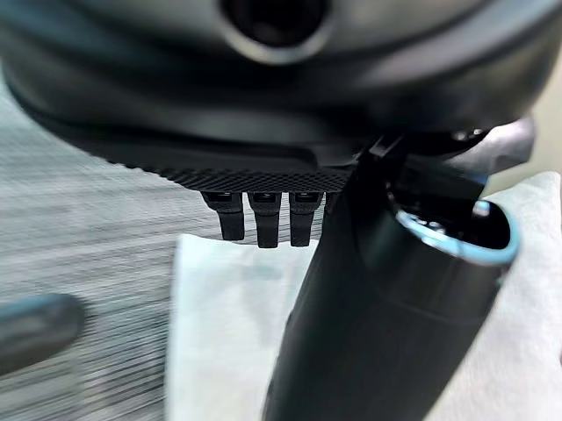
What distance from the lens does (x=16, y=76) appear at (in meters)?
0.046

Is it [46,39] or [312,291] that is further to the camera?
[312,291]

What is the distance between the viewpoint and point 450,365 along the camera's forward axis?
0.076m

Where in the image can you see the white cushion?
(225, 333)

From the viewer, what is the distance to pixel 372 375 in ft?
0.242

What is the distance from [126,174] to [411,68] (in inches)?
23.06

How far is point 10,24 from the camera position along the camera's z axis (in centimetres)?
3.8

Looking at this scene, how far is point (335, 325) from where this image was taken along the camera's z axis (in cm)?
7.2

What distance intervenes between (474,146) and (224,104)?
5.5 centimetres

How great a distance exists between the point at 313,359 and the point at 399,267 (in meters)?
0.052

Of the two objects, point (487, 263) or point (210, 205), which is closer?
point (487, 263)

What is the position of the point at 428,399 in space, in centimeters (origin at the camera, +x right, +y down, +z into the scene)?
(4.2, 5.6, 8.3)

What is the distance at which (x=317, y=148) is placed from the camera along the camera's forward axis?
0.061 meters

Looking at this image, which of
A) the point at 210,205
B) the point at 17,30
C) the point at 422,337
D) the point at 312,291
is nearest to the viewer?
the point at 17,30

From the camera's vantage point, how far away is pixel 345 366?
76mm

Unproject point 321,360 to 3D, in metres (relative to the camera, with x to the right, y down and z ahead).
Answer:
(0.009, 0.043, 0.082)

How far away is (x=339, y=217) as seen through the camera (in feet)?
0.235
